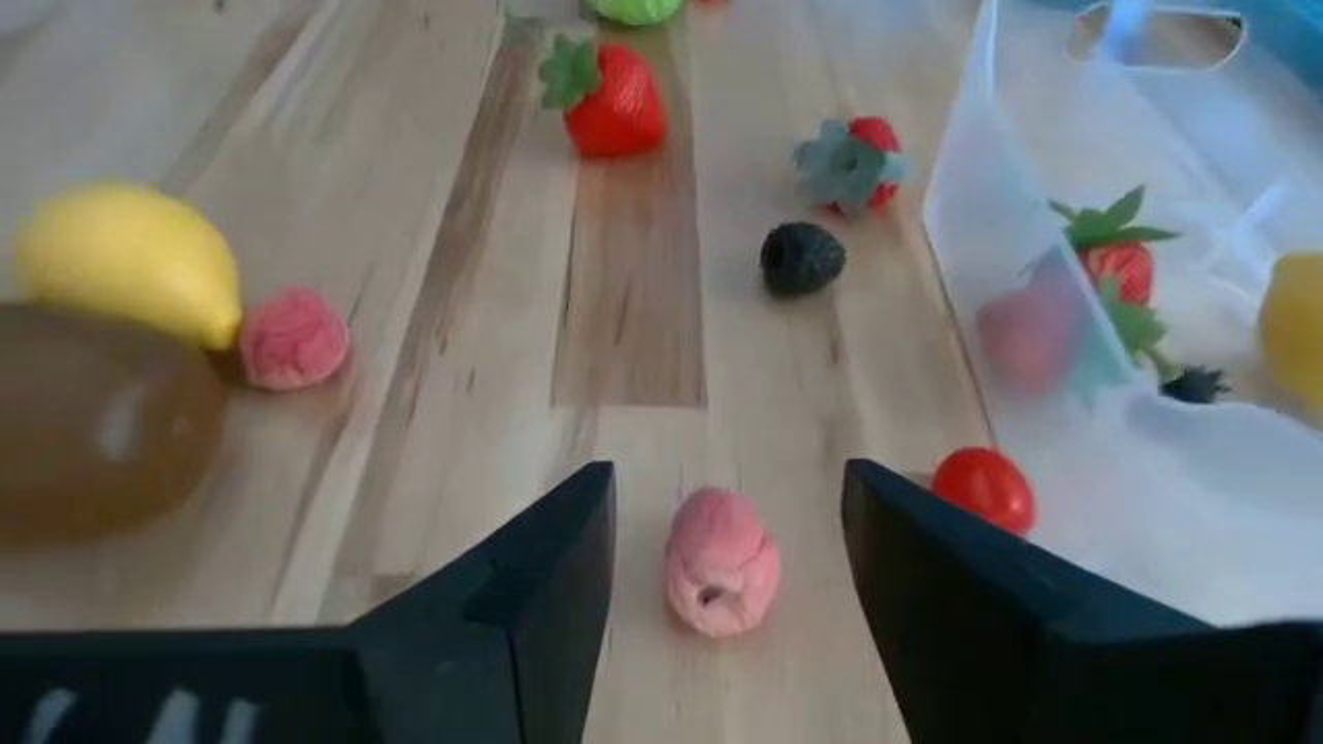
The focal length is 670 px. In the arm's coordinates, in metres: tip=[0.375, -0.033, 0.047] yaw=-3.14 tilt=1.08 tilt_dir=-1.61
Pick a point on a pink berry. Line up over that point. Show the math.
Pink berry: pixel (720, 559)
Going straight down, the gripper lands at: (710, 578)
Gap right in the image ~ 0.002 m
Gap up in the image ~ 0.004 m
Image right, in the arm's axes = (cos(yaw), sin(yaw)) = (cos(-3.14), sin(-3.14)) = (-1.000, -0.002)
Image up, in the arm's axes = (-sin(yaw), cos(yaw)) = (0.002, -1.000)
Move = gap right * image right + gap up * image up = 0.002 * (-1.000, -0.002) + 0.004 * (0.002, -1.000) = (-0.002, -0.004) m
Goal = tip + move = (0.375, -0.033) + (-0.002, -0.004) = (0.373, -0.037) m
Length of the move = sqrt((-0.002)**2 + (-0.004)**2) = 0.004 m
Already lined up (within 0.02 m)? 0.004 < 0.02, so yes
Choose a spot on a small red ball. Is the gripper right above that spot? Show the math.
Small red ball: pixel (982, 490)
Going straight down, the gripper lands at: (710, 578)
Gap right in the image ~ 0.066 m
Gap up in the image ~ 0.026 m
Image right, in the arm's axes = (cos(yaw), sin(yaw)) = (cos(-3.14), sin(-3.14)) = (-1.000, -0.002)
Image up, in the arm's axes = (-sin(yaw), cos(yaw)) = (0.002, -1.000)
Move = gap right * image right + gap up * image up = 0.066 * (-1.000, -0.002) + 0.026 * (0.002, -1.000) = (-0.066, -0.026) m
Goal = tip + move = (0.375, -0.033) + (-0.066, -0.026) = (0.309, -0.059) m
Length of the move = sqrt((-0.066)**2 + (-0.026)**2) = 0.071 m
Lined up (within 0.02 m)? 0.071 >= 0.02, so no
